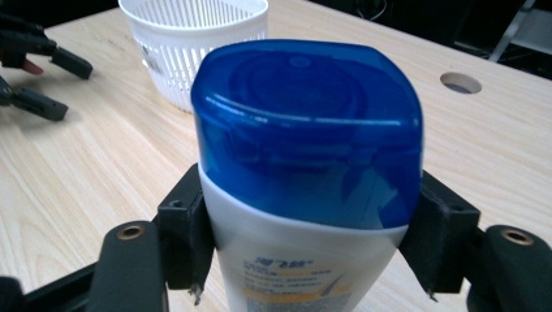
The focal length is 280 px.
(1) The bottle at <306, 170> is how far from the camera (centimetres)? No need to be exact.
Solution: About 6 cm from the camera.
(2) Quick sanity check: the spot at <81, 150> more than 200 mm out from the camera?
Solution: Yes
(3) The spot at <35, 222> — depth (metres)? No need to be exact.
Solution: The camera is 0.23 m from the spot at <35, 222>.
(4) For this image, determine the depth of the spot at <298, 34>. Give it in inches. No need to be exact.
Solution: About 18 in from the camera.
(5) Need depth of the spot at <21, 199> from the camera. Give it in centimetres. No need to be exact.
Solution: I'd estimate 24 cm.
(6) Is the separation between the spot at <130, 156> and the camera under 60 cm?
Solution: Yes
